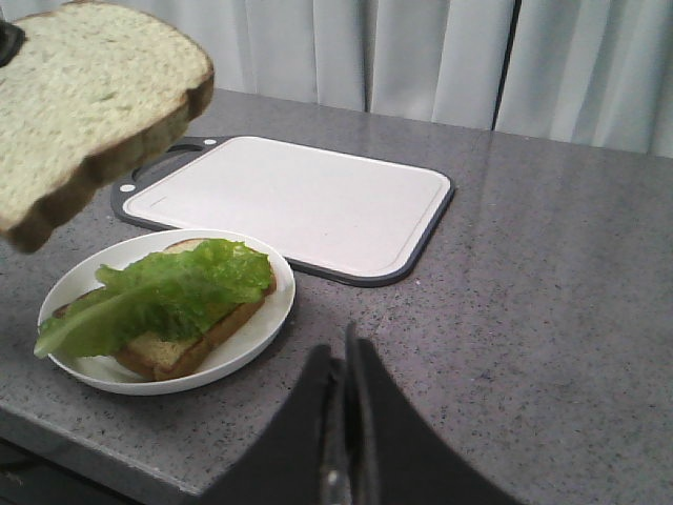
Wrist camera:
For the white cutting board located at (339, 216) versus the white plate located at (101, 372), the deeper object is the white cutting board.
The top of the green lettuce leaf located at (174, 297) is 5.2 centimeters above the work surface.
